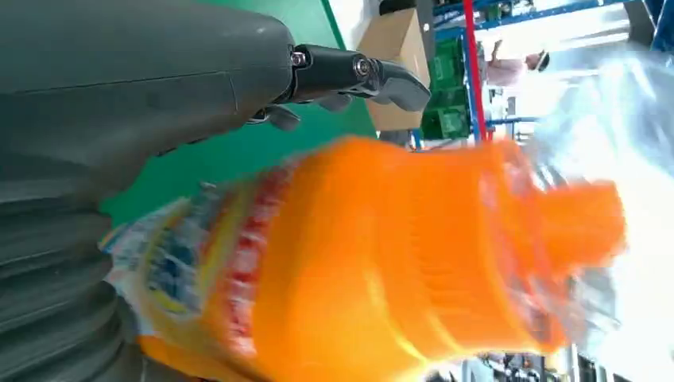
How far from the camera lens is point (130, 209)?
0.324 meters
